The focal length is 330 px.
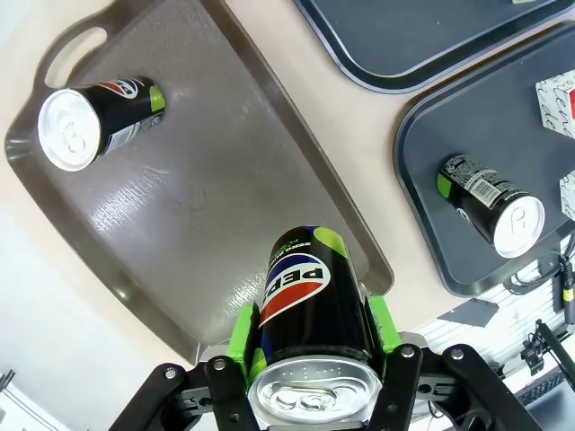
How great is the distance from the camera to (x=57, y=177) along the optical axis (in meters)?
0.30

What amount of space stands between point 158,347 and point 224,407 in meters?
0.41

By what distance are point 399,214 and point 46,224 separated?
16.39 inches

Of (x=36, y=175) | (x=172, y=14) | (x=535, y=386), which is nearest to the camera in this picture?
(x=172, y=14)

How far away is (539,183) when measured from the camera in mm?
305

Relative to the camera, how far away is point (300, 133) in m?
0.28

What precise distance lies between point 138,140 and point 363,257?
0.26m

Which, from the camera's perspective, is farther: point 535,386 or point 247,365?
point 535,386

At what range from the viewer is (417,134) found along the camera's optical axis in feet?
0.93

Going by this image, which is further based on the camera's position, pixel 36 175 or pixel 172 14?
pixel 36 175

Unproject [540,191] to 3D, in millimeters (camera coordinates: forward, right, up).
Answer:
(309, 306, 34)

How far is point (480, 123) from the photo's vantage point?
275mm

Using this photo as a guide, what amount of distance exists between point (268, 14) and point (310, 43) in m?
0.04

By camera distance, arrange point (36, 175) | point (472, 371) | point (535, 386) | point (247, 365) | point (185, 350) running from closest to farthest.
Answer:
point (472, 371)
point (247, 365)
point (36, 175)
point (185, 350)
point (535, 386)

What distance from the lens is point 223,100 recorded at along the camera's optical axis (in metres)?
0.27

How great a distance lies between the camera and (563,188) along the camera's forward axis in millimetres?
299

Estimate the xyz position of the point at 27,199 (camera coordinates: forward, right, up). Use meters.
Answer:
(0.311, -0.322, 0.025)

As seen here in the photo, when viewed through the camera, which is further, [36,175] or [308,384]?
[36,175]

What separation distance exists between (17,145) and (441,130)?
1.466 feet

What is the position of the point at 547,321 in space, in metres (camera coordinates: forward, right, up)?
(0.642, 0.699, -0.274)

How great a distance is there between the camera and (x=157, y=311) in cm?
37.8

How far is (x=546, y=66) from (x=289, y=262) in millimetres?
344

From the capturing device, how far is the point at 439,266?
13.41 inches
